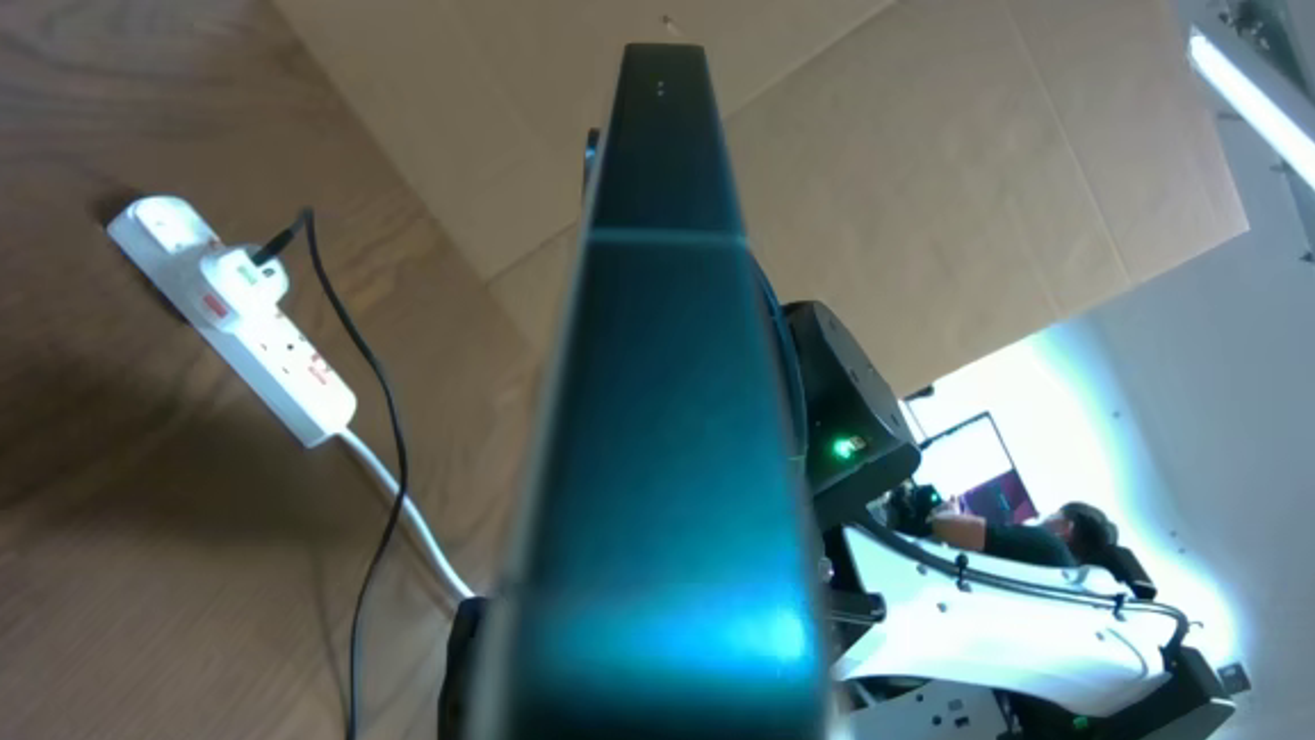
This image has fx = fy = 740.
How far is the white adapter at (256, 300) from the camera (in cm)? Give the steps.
Real span ≈ 7.0 cm
Endpoints: (211, 342), (285, 274)
Span in pixels = √((285 - 211)² + (342 - 274)²) = 100 px
Depth = focal length × real span / span in pixels = 740 × 7.0 / 100 = 51.8 cm
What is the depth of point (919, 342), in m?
0.89
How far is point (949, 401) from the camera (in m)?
3.68
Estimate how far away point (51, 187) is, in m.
0.48
